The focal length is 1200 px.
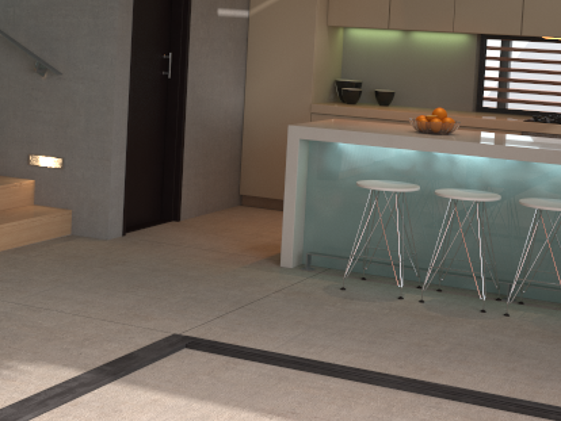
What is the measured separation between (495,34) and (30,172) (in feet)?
12.1

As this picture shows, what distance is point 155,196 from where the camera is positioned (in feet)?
29.4

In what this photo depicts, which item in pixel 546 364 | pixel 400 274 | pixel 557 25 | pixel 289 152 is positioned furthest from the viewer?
pixel 557 25

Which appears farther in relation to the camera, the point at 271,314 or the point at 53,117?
the point at 53,117

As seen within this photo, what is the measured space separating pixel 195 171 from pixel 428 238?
7.99 feet

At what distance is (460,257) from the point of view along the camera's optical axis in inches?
289

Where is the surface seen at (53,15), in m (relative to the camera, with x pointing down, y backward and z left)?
(-1.35, -8.12, 1.57)

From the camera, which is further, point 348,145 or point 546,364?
point 348,145

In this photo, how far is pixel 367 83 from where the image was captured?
397 inches

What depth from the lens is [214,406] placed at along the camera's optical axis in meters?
4.91

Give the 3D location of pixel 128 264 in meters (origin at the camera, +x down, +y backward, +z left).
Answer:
(0.33, -7.41, 0.94)

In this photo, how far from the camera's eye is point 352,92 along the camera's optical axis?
976 centimetres

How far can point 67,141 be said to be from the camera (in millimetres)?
8199

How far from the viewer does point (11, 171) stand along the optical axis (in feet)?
27.6

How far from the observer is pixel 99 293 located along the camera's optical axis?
21.7ft

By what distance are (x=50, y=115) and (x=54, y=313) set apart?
246cm

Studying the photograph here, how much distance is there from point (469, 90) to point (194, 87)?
2.28 m

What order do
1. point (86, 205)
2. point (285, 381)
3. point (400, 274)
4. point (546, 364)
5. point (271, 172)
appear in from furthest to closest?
1. point (271, 172)
2. point (86, 205)
3. point (400, 274)
4. point (546, 364)
5. point (285, 381)

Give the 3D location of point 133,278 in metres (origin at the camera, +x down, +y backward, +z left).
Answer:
(0.39, -7.05, 0.86)

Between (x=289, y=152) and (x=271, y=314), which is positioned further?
(x=289, y=152)

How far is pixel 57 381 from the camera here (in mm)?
5026

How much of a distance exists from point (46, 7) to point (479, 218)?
3.27 m

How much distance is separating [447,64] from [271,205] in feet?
6.04
